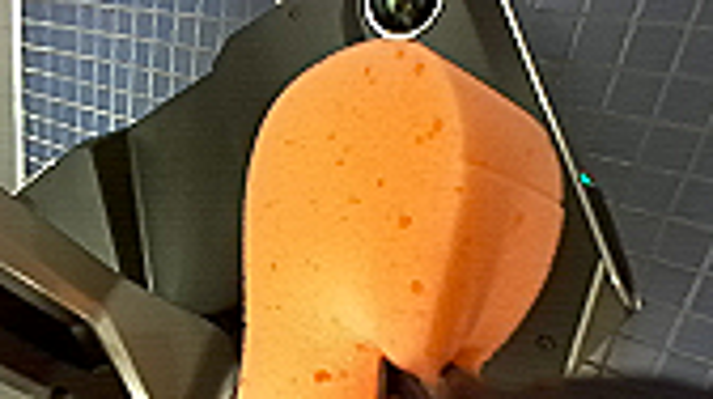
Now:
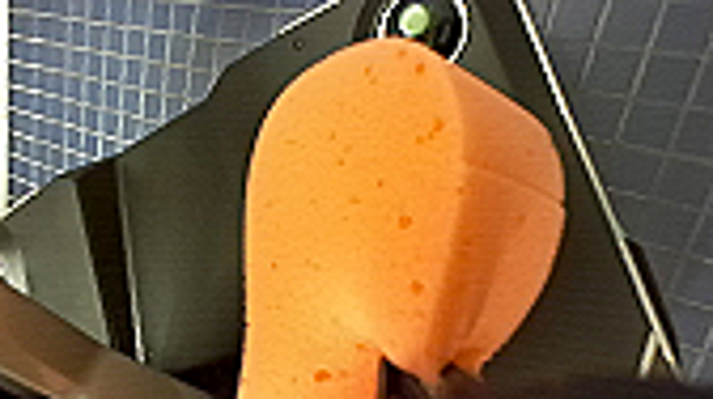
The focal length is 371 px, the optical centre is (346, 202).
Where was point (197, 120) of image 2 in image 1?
[203, 93]
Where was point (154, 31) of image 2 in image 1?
[161, 15]
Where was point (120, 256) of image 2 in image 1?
[134, 222]
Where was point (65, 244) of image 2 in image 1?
[84, 210]
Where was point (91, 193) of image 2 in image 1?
[107, 163]
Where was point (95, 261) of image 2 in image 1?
[111, 225]
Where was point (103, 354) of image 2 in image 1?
[124, 288]
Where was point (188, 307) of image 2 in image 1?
[198, 266]
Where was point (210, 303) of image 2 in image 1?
[217, 262]
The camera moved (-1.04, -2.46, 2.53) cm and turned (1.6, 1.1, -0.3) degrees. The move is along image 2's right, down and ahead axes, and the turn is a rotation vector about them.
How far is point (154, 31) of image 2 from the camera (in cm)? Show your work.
In image 1: (161, 15)
Lens distortion: small
With the camera's turn undone = (161, 15) rotated by (-1.6, -1.1, 0.3) degrees = (156, 25)
Parallax in y = 25 - 31 = -6 px, too small to triangulate
Depth by eye ≈ 64.0 cm
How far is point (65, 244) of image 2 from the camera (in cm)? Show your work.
In image 1: (84, 210)
Lens distortion: small
With the camera's turn undone = (84, 210) rotated by (-1.6, -1.1, 0.3) degrees = (73, 219)
Parallax in y = 219 - 244 = -25 px
Pixels from centre = 219 - 202 = 17 px
Depth = (focal length · move down - pixels from centre · move ahead) / parallax = (371 · (-2.46) - 17 · 2.53) / (-25) = (-912.66 - 43.01) / (-25) = -955.67 / (-25) = 38.2 cm
